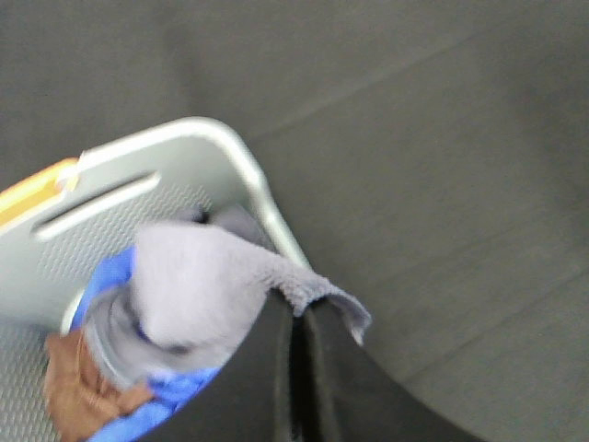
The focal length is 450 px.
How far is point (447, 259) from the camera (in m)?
0.505
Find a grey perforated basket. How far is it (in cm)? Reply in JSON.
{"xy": [185, 133], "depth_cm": 37.3}
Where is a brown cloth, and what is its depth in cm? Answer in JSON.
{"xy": [78, 388], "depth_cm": 40.9}
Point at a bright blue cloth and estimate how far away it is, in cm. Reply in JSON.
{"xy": [176, 397], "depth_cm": 40.4}
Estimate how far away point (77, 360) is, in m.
0.421
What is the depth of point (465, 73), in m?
0.593
